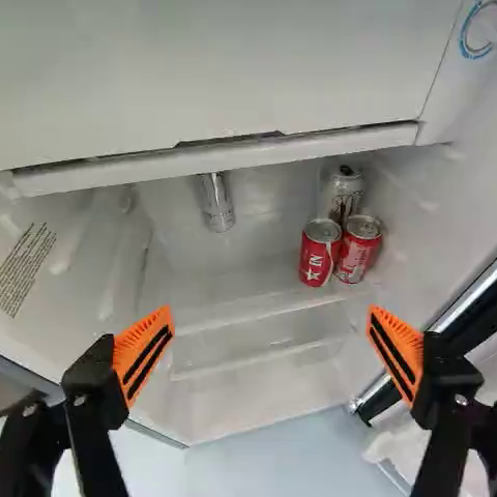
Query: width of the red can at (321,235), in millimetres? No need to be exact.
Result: About 53 millimetres.
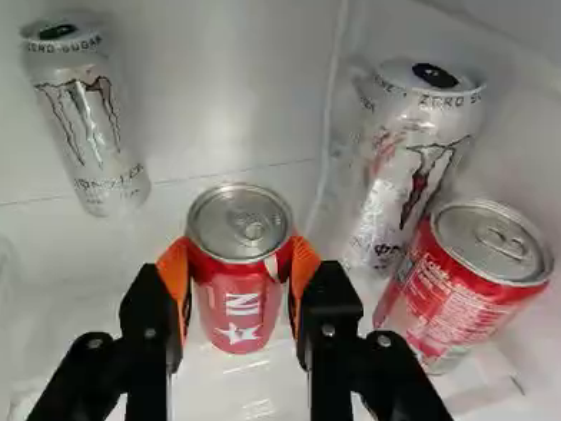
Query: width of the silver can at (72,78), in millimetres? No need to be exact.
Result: About 51 millimetres.
